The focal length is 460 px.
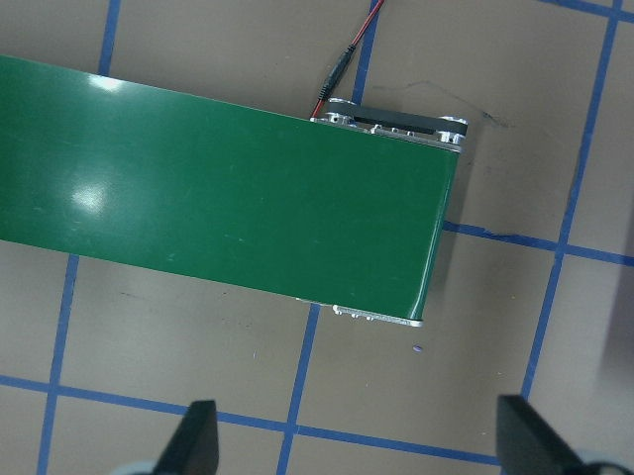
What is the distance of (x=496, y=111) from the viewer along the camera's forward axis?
1.498ft

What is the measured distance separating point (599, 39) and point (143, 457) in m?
0.63

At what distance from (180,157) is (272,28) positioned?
16.2cm

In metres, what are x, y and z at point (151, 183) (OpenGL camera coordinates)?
(-0.142, 0.045, -0.382)

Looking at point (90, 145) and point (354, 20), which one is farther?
point (354, 20)

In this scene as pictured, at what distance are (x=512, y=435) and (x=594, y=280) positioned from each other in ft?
1.36

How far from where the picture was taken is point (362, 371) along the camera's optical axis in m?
0.48

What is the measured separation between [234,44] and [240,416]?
1.225 feet

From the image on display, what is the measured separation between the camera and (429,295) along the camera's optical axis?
0.47m

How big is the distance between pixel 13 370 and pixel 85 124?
27.1 cm

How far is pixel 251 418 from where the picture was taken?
47.7 cm

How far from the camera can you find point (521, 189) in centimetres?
46.6

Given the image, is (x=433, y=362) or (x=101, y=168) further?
(x=433, y=362)

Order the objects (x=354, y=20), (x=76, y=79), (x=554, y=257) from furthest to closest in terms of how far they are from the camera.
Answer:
(x=554, y=257) > (x=354, y=20) > (x=76, y=79)

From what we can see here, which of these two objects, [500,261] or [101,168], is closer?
[101,168]

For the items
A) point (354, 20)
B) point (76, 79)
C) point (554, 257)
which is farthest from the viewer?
point (554, 257)

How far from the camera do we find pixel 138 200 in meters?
0.38

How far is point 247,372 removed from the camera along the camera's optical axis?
0.47 metres

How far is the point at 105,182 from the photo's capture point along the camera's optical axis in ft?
1.25

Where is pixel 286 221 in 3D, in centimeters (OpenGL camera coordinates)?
(-2.9, 1.3, -39.0)

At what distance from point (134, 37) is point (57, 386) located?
35.5cm

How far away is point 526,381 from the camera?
0.49m

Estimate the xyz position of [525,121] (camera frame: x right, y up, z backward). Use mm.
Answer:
(205, 116, -459)
